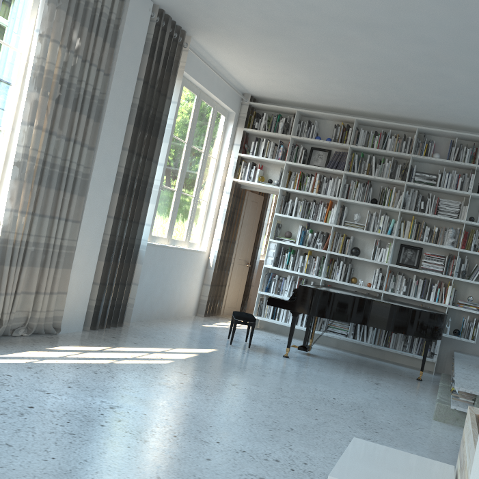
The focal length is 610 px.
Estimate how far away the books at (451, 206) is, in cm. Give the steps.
Edge pixels: (438, 205), (461, 205)
Physical size ~ 29.9 cm
Size in pixels = 461 - 438 = 23 px
Distance = focal length * physical size / size in pixels = 610 * 29.9 / 23 = 793.0 cm
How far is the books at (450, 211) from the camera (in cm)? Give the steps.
Edge pixels: (437, 211), (459, 212)
Physical size ~ 29.3 cm
Size in pixels = sqrt((459 - 437)**2 + (212 - 211)**2) = 22 px
Distance = focal length * physical size / size in pixels = 610 * 29.3 / 22 = 812.4 cm
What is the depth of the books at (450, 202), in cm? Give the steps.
Edge pixels: (439, 201), (462, 203)
Physical size ~ 30.4 cm
Size in pixels = sqrt((462 - 439)**2 + (203 - 201)**2) = 23 px
Distance = focal length * physical size / size in pixels = 610 * 30.4 / 23 = 806.3 cm
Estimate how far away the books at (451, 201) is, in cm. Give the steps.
Edge pixels: (439, 201), (461, 201)
Physical size ~ 29.5 cm
Size in pixels = 461 - 439 = 22 px
Distance = focal length * physical size / size in pixels = 610 * 29.5 / 22 = 818.0 cm
